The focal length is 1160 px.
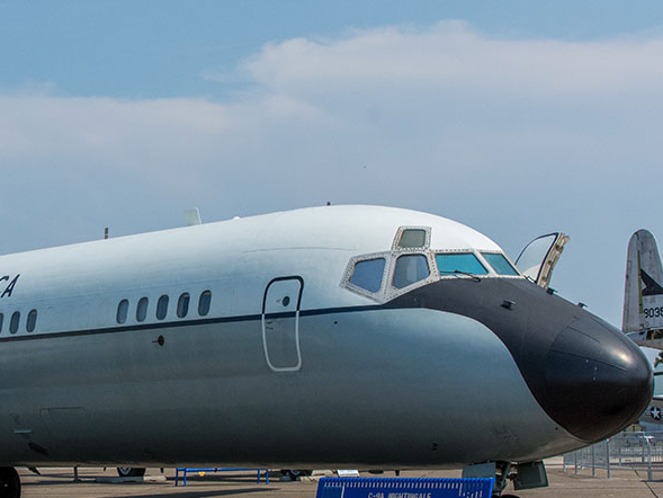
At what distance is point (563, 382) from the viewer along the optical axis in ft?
38.8

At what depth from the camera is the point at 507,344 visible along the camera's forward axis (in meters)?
12.1

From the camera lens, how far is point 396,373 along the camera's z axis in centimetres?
1264

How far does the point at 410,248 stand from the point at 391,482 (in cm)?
267

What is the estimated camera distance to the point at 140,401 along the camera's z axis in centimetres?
1490

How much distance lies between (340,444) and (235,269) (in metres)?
2.59

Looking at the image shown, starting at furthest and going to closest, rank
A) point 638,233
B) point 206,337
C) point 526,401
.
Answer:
point 638,233, point 206,337, point 526,401

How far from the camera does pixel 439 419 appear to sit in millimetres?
12452

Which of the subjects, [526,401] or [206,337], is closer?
[526,401]

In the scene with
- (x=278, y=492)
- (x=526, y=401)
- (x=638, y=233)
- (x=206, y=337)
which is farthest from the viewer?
(x=638, y=233)

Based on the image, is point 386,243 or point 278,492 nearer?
point 386,243

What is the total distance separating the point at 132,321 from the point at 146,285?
20.4 inches

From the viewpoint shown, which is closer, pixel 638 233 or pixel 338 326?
pixel 338 326

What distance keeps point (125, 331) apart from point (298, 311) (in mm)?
2902

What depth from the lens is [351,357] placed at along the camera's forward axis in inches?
509

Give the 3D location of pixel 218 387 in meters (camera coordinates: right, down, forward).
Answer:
(-1.36, 1.67, 14.04)

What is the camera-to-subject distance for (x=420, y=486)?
12.9 metres

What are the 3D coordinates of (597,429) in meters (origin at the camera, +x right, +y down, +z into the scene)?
(2.73, 1.86, 12.09)

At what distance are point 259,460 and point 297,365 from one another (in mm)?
1748

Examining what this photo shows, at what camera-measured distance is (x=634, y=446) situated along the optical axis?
187 feet

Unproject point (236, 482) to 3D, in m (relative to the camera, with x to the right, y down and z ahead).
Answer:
(-2.65, 6.55, 32.61)

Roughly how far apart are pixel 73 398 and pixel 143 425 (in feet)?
4.32

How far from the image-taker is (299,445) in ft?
45.0
